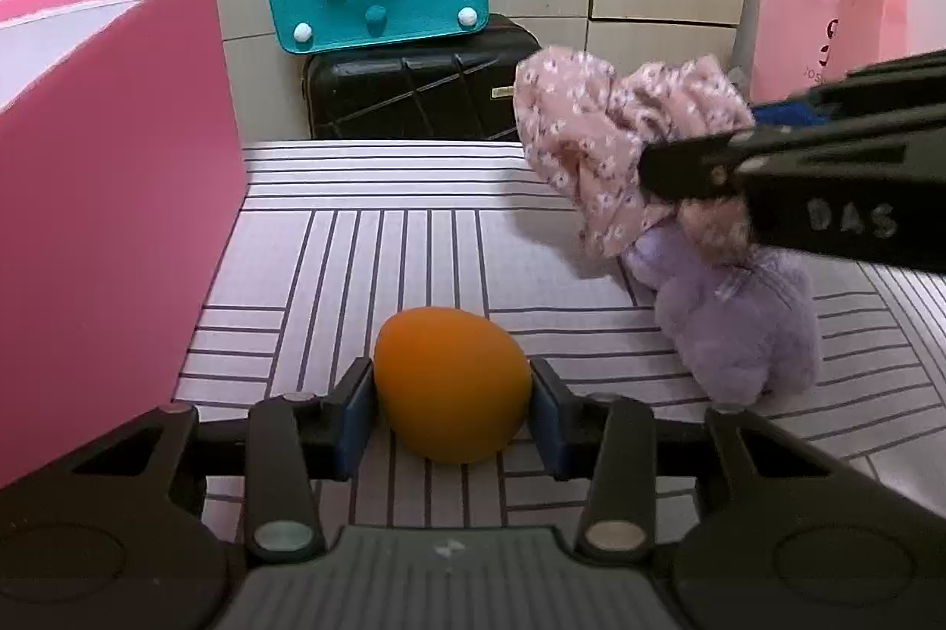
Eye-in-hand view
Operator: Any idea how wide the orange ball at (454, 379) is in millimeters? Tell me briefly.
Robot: Approximately 40 mm.
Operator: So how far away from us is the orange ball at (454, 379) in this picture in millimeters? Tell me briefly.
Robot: 134 mm, roughly.
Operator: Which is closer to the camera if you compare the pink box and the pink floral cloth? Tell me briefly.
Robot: The pink box is closer to the camera.
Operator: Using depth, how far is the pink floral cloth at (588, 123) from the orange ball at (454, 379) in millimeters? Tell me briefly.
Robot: I get 94 mm.
